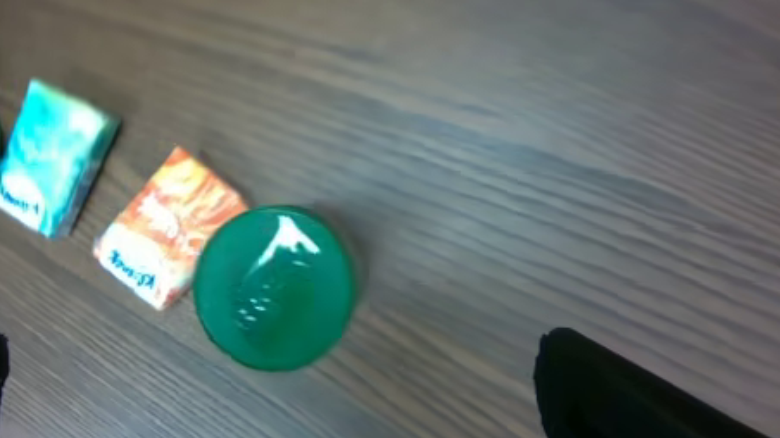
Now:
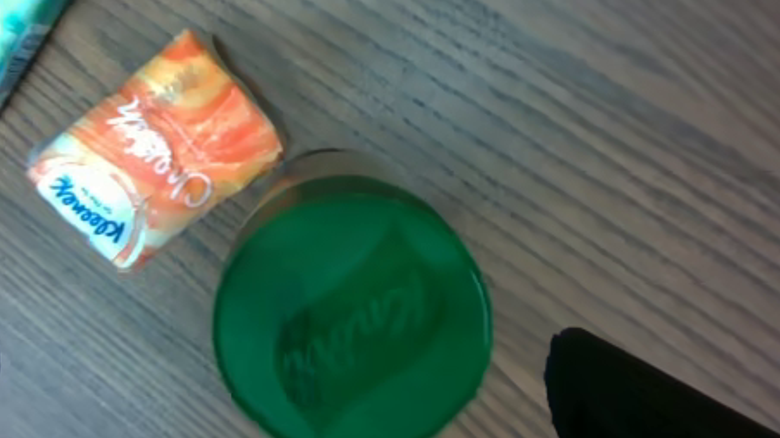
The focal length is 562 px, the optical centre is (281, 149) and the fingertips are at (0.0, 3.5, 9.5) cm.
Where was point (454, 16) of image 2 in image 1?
[349, 108]
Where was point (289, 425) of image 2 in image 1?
[248, 355]
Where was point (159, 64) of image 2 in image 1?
[164, 170]
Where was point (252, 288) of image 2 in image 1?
[213, 275]
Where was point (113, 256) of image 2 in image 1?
[151, 300]
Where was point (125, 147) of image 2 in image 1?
[148, 224]
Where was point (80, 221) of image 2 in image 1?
[127, 278]
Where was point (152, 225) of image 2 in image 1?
[172, 272]
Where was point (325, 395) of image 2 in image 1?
[264, 333]
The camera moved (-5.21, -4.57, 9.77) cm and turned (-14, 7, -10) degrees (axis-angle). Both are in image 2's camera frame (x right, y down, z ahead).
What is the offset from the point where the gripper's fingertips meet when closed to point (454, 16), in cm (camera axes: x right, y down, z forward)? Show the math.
In image 1: (349, 108)
Lens distortion: small
Corrected for the turn = (349, 108) rotated by (14, -7, 10) degrees = (300, -27)
Shift in x = 300 - 454 = -154 px
Pixels from centre = 300 - 281 = 19 px
Depth = (focal length × move right - pixels from centre × move ahead) / shift = (562 × (-5.21) - 19 × 9.77) / (-154) = (-2928.02 - 185.63) / (-154) = -3113.65 / (-154) = 20.2 cm
Right of the camera = (x - centre x) × depth / focal length = (454 - 281) × 20.2 / 562 = 6.2 cm
Down from the camera = (y - centre y) × depth / focal length = (16 - 149) × 20.2 / 562 = -4.8 cm
From the fingertips = (right, down, depth) - fingertips = (6.2, -4.8, 20.2) - (0.0, 3.5, 9.5) = (6.2, -8.3, 10.7) cm
Between the fingers? no
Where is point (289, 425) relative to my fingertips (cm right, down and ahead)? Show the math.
In image 1: (248, 355)
Lens distortion: small
Corrected for the turn = (248, 355) rotated by (14, -7, 10) degrees = (160, 198)
Shift in y = 198 - 425 = -227 px
Pixels from centre = 198 - 149 = 49 px
Depth = (focal length × move down - pixels from centre × move ahead) / shift = (562 × (-4.57) - 49 × 9.77) / (-227) = (-2568.34 - 478.73) / (-227) = -3047.07 / (-227) = 13.4 cm
Right of the camera = (x - centre x) × depth / focal length = (289 - 281) × 13.4 / 562 = 0.2 cm
Down from the camera = (y - centre y) × depth / focal length = (425 - 149) × 13.4 / 562 = 6.6 cm
From the fingertips = (right, down, depth) - fingertips = (0.2, 6.6, 13.4) - (0.0, 3.5, 9.5) = (0.2, 3.1, 3.9) cm
Between the fingers? no
